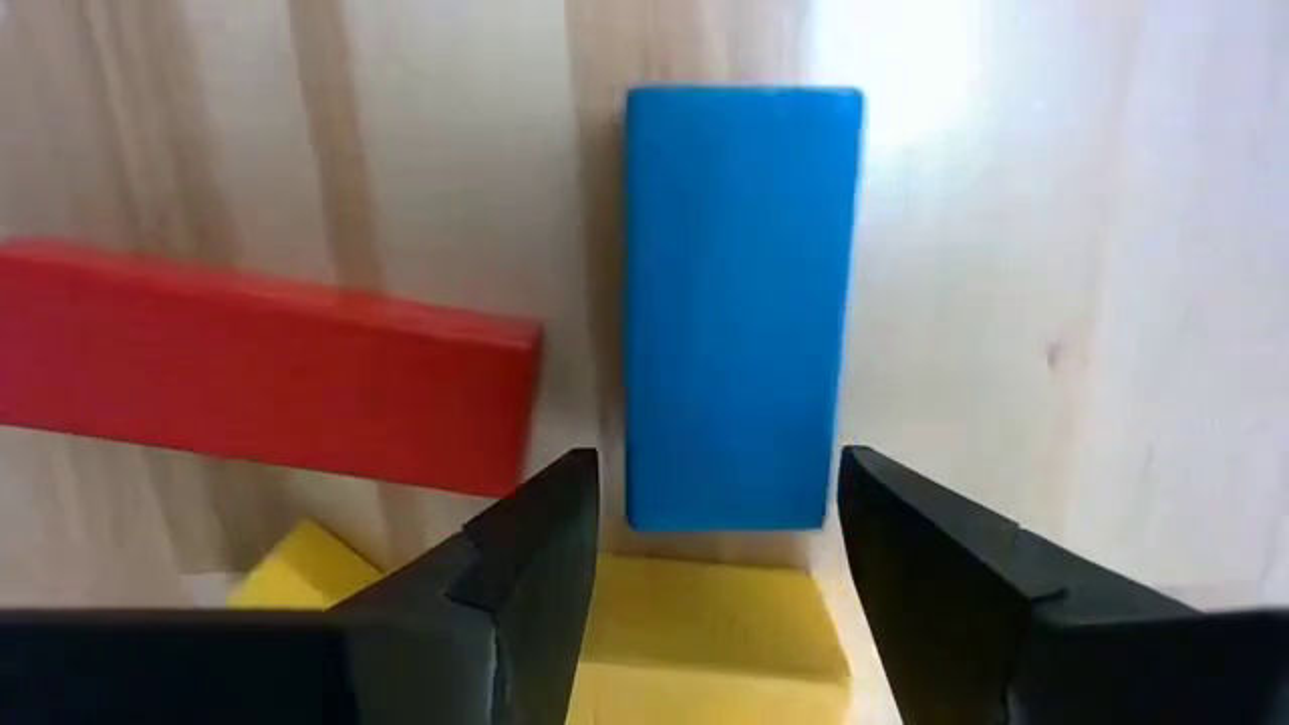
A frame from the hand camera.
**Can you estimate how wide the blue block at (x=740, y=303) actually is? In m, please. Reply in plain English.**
In reality, the blue block at (x=740, y=303) is 0.029 m wide.

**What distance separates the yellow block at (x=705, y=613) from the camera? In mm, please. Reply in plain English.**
The camera sees the yellow block at (x=705, y=613) at a depth of 116 mm.

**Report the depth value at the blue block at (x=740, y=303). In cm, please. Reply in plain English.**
The camera sees the blue block at (x=740, y=303) at a depth of 8.6 cm.

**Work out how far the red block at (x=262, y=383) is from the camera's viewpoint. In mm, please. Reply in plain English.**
Along the camera's viewing axis, the red block at (x=262, y=383) is 104 mm out.

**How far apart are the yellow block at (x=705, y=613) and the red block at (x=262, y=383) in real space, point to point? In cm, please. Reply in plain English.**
Going straight from the yellow block at (x=705, y=613) to the red block at (x=262, y=383) covers 8.4 cm.

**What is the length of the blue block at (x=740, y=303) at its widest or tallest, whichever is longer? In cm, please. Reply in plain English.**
End to end, the blue block at (x=740, y=303) spans about 6.0 cm.

